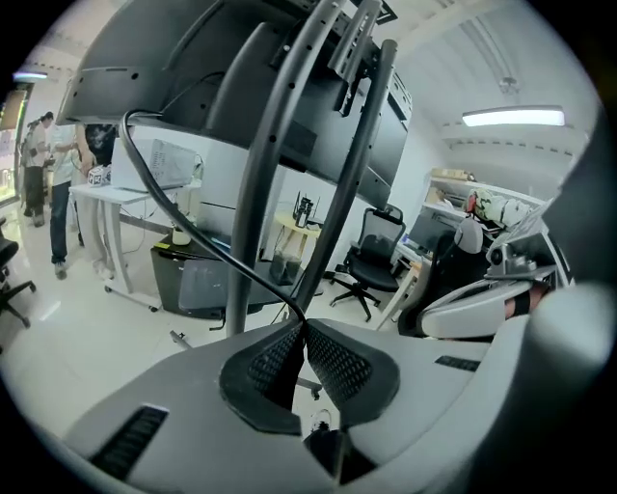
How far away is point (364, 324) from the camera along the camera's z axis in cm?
128.8

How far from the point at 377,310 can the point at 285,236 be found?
1376mm

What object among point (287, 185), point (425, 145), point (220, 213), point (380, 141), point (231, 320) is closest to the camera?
point (231, 320)

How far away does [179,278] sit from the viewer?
65.1 centimetres

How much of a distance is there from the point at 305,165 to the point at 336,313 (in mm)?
1385

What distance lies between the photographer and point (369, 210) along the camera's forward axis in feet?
5.226

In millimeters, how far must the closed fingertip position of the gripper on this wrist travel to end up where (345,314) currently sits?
1474

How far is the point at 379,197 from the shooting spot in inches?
22.54

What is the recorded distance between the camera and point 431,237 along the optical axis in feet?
5.136

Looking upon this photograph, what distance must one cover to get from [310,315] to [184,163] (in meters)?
1.494

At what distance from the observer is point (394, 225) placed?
1.554m

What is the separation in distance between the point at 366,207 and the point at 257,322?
1.678m

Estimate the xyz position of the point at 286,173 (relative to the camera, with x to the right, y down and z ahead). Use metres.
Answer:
(-0.197, -0.682, 1.315)

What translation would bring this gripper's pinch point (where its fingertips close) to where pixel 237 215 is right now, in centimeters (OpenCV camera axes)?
(-12.1, -10.0, 11.2)

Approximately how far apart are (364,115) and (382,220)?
59.55 inches

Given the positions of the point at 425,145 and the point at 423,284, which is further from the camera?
the point at 425,145

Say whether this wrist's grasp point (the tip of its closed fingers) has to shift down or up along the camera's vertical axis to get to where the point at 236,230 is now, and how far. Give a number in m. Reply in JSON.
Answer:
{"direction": "up", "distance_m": 0.077}

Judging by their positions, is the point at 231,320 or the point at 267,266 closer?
the point at 231,320

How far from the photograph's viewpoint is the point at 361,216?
5.624ft

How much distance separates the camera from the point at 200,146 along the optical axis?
47.07 inches

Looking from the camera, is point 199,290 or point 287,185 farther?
point 287,185

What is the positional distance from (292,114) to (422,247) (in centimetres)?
219.8

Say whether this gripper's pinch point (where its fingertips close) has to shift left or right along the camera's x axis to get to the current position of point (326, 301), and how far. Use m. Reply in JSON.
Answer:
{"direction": "right", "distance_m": 0.194}

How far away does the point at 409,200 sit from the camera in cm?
192.9

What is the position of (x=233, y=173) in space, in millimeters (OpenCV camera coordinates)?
(-502, -484, 878)

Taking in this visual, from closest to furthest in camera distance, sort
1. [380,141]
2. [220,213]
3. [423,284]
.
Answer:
[380,141]
[423,284]
[220,213]

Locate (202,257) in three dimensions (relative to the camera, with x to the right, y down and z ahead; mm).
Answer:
(-568, 72, 693)
